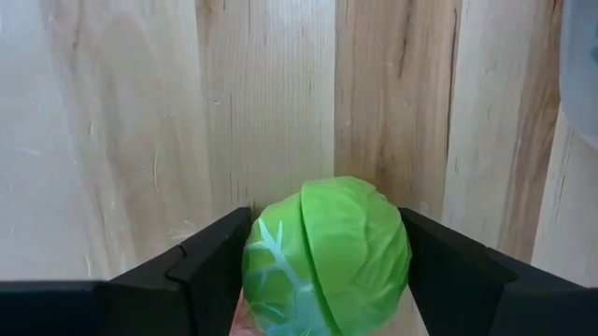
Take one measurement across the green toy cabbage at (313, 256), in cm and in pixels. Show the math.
Physical size ~ 4.8 cm
Endpoints: (243, 256), (410, 256)
Size in pixels = 410 - 243 = 167 px
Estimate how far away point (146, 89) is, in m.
0.093
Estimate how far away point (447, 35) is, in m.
0.101
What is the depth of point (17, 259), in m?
0.101
